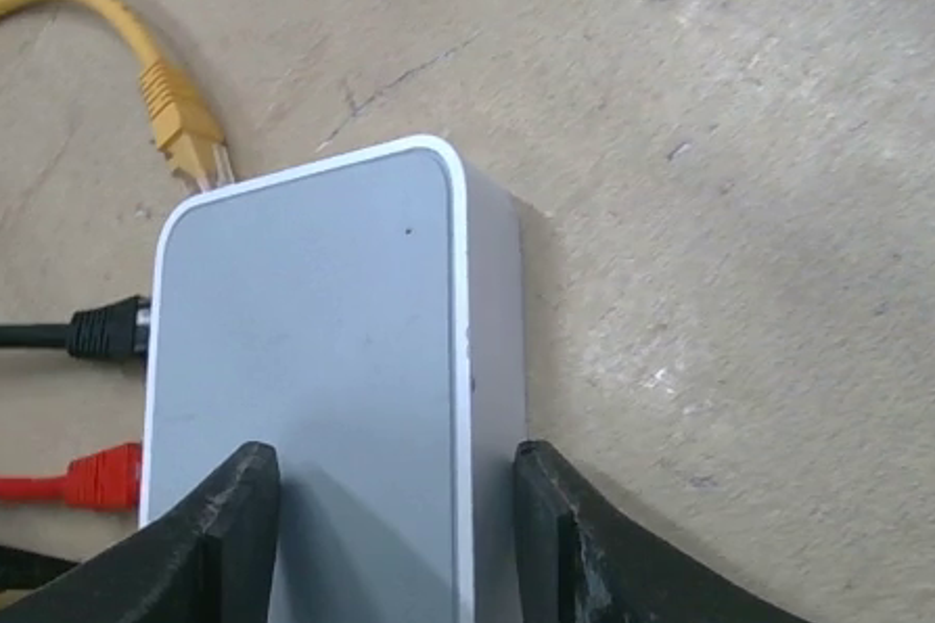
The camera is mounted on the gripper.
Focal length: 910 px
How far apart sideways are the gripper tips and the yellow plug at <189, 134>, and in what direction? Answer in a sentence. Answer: Taken left-right from the claw, the yellow plug at <189, 134> is located 4.4cm to the left.
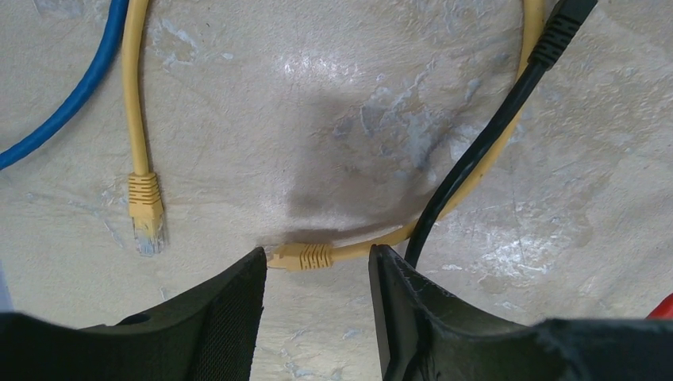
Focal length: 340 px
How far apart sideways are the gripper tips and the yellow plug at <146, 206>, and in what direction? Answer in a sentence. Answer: Taken left-right from the claw, the yellow plug at <146, 206> is located 8.8cm to the left.
